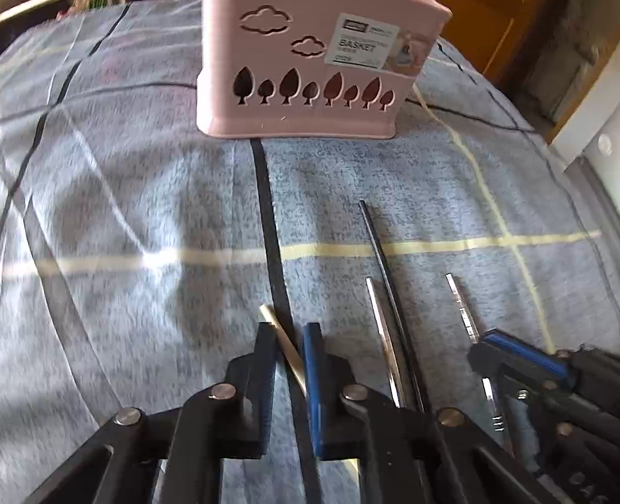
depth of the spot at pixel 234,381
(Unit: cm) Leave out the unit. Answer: 8.3
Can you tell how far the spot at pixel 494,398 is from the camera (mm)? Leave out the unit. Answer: 132
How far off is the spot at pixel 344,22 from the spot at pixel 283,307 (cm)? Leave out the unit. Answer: 15.1
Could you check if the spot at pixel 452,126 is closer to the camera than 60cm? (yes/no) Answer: yes
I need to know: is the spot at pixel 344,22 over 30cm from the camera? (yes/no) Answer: no
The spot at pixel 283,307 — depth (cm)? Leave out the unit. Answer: 13.4
